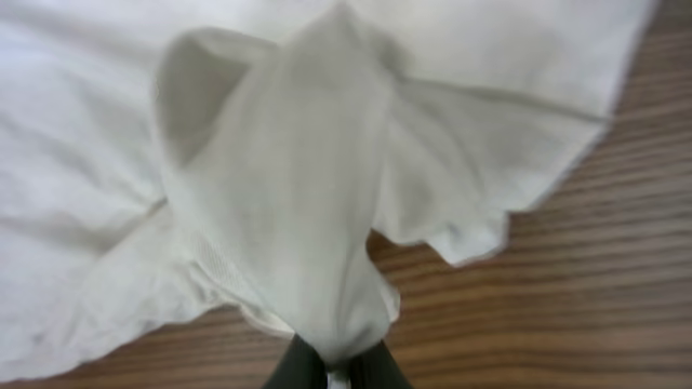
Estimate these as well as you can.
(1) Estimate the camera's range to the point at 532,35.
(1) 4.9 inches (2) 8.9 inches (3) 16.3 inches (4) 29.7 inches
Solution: (1) 4.9 inches
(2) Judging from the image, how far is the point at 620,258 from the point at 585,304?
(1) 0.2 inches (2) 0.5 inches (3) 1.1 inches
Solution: (3) 1.1 inches
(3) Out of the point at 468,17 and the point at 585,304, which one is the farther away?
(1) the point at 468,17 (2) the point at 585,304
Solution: (2) the point at 585,304
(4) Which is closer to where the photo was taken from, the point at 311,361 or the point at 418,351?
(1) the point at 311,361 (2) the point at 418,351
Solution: (1) the point at 311,361
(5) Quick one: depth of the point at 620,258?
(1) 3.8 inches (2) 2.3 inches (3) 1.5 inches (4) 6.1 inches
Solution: (4) 6.1 inches
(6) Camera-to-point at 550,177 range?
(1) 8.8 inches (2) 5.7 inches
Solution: (2) 5.7 inches
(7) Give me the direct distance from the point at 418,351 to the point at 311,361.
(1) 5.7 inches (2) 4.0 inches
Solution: (1) 5.7 inches
